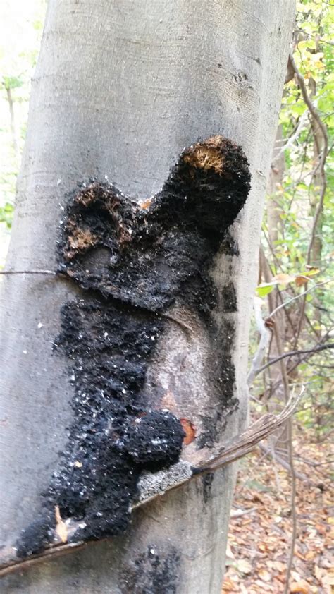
Q1. Find the depth of point x=8, y=334. (Unit: inches) Round it. Leave out the unit.
A1. 30

Q2. Can you tell how far the dead leaf seen at x=60, y=525 is from the camera in inches? Round it. Leave out the unit.
A2. 27

Q3. Depth to point x=130, y=213, please. (Unit: inches) Round it. Leave out the unit.
A3. 29

Q4. What is the true 3D distance from point x=258, y=43 to the dead leaf seen at x=60, y=525 in inches? Round it. Leave out the unit.
A4. 27

Q5. Tell me the distance between the camera and point x=258, y=43. (Unit: inches) Round it. Leave out the unit.
A5. 32

Q6. Is point x=164, y=276 less than 73 inches out from the lens?
A6. Yes

Q7. how far point x=164, y=276 from point x=130, y=213
(Unit: inches) Round it. Leave out the unit.
A7. 4

